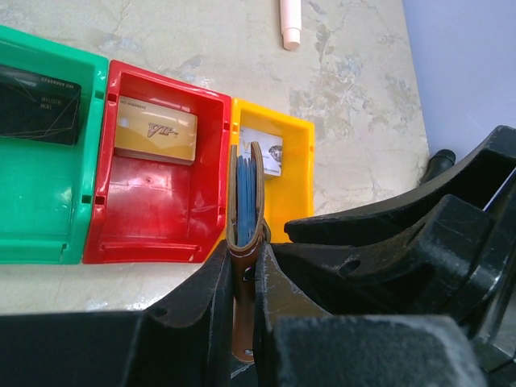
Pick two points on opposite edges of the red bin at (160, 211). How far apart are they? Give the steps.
True size ≈ 17.8 cm
Edge pixels: (151, 261), (176, 81)
Size in pixels = sqrt((176 - 151)^2 + (261 - 81)^2) = 182 px
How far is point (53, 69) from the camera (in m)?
0.269
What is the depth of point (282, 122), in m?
0.379
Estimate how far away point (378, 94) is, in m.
0.616
